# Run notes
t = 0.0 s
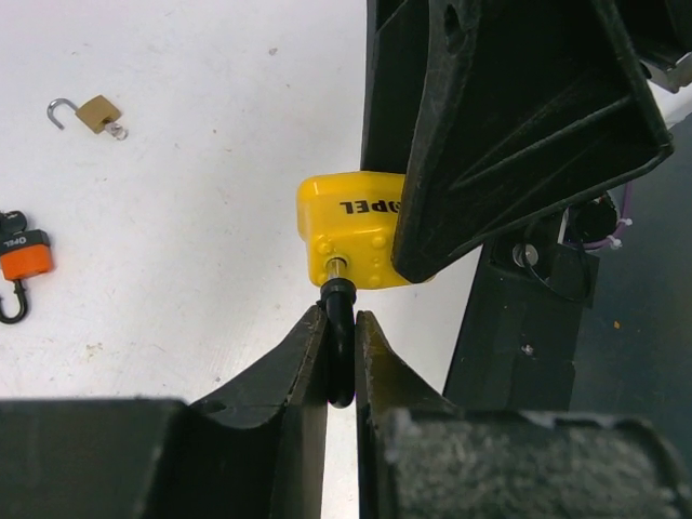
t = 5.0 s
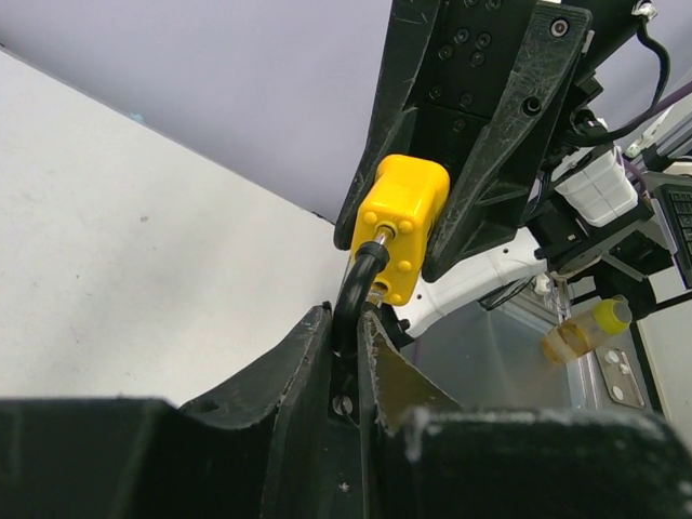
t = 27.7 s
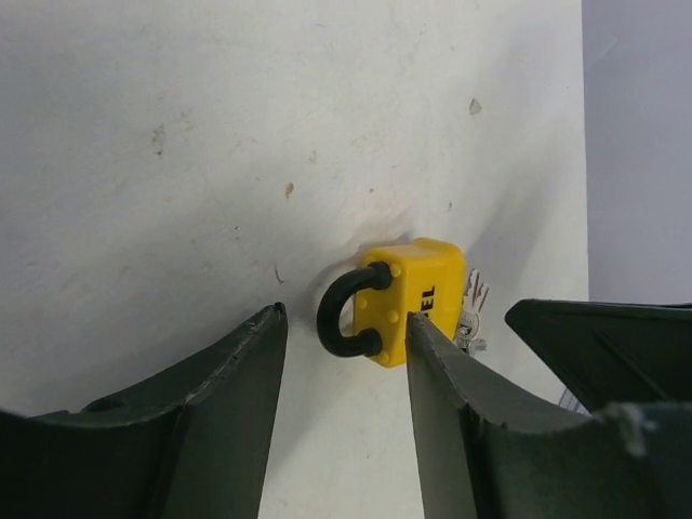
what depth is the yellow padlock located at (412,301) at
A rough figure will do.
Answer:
From where the picture was taken, the yellow padlock located at (412,301) is about 17 cm away.
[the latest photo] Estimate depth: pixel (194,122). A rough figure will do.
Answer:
In camera coordinates, pixel (194,122) has a depth of 12 cm.
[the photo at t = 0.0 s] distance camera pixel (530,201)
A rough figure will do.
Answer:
Pixel (530,201) is at a depth of 13 cm.
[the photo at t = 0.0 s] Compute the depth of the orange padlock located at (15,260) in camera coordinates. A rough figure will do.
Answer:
Along the camera's viewing axis, the orange padlock located at (15,260) is 47 cm out.
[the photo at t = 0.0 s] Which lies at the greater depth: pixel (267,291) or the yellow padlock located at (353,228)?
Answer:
Between the yellow padlock located at (353,228) and pixel (267,291), the one that lies farther from the camera is pixel (267,291).
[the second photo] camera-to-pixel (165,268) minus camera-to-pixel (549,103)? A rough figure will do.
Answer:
The front-to-back separation from pixel (549,103) back to pixel (165,268) is 48 cm.
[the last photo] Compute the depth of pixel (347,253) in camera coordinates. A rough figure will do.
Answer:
The camera sees pixel (347,253) at a depth of 17 cm.
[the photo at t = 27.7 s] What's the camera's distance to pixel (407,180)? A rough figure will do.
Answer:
Seen from the camera, pixel (407,180) lies at a depth of 20 cm.
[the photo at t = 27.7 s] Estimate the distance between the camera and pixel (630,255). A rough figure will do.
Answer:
The camera depth at pixel (630,255) is 47 cm.
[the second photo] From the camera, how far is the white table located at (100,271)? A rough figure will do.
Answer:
The depth of the white table located at (100,271) is 61 cm.
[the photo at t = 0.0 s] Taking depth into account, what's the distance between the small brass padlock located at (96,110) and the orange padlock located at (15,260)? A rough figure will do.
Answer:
The 3D distance between the small brass padlock located at (96,110) and the orange padlock located at (15,260) comes to 19 cm.
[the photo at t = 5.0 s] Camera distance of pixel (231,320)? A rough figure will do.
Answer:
The depth of pixel (231,320) is 66 cm.
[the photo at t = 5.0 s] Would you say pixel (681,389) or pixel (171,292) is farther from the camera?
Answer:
Of pixel (681,389) and pixel (171,292), the one with the larger depth is pixel (681,389).
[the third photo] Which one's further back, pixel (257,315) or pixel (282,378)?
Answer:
Comparing how far pixel (257,315) and pixel (282,378) are from the camera, the farther is pixel (282,378).
